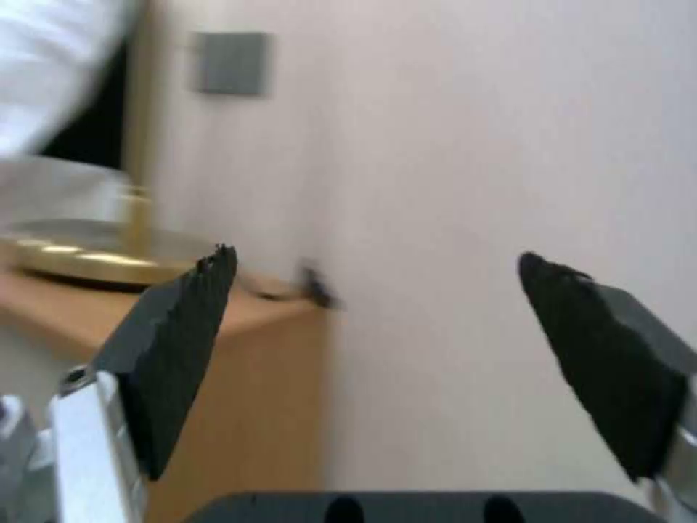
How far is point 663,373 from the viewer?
7.5 cm

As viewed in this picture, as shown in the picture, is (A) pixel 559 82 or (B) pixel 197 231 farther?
(B) pixel 197 231

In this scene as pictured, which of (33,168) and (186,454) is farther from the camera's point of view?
(33,168)

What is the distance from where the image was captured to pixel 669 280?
45.1 centimetres

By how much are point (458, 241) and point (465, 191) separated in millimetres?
58

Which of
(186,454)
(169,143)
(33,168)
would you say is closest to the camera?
(186,454)

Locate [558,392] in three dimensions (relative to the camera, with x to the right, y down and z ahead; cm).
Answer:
(29.6, 13.7, 49.7)

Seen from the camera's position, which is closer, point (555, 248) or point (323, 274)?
point (555, 248)

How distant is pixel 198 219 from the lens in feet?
2.34

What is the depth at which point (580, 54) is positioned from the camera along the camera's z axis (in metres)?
0.48

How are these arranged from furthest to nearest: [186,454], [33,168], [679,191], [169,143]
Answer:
1. [169,143]
2. [33,168]
3. [679,191]
4. [186,454]

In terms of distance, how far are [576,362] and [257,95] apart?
26.58 inches

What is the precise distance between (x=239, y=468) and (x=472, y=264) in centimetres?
38.1

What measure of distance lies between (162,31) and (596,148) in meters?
0.82

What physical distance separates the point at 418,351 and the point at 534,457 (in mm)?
196

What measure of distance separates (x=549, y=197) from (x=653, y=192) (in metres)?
0.12

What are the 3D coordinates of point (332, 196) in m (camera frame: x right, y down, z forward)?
(-0.029, -0.086, 0.620)

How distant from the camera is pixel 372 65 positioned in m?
0.59

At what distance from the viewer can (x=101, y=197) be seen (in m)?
0.68

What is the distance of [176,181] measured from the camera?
72.4cm

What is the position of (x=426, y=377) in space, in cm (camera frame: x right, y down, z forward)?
(12.4, 13.6, 56.2)

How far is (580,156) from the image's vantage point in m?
0.49

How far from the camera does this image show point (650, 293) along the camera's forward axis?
0.46 m
